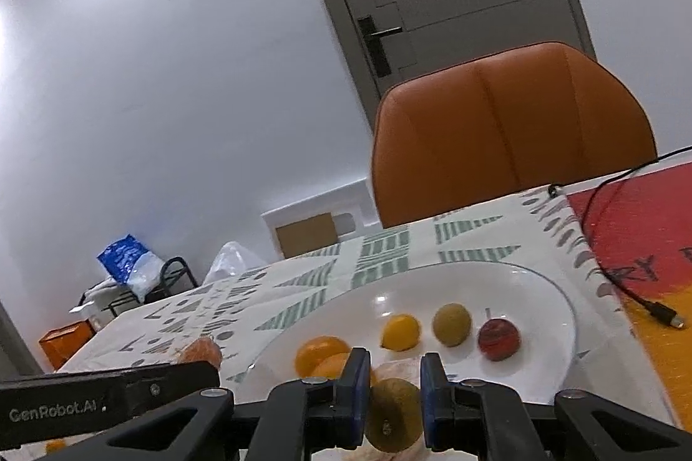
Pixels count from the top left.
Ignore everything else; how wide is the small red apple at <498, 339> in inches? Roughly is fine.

1 inch, roughly.

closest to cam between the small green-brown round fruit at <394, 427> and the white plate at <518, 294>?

Should be the small green-brown round fruit.

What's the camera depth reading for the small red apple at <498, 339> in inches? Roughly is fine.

Roughly 10 inches.

